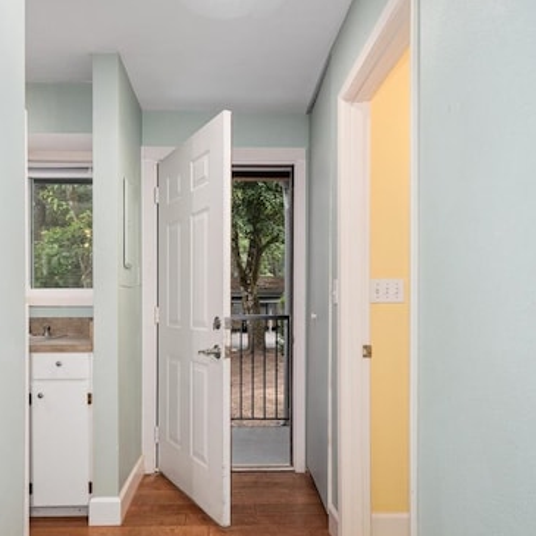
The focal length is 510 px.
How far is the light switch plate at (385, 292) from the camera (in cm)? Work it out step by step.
Edge pixels: (370, 291), (404, 291)
Actual size: about 17.2 cm
Size in the image = 404 - 370 = 34 px
Distance = focal length * actual size / size in the image = 510 * 17.2 / 34 = 258.0 cm
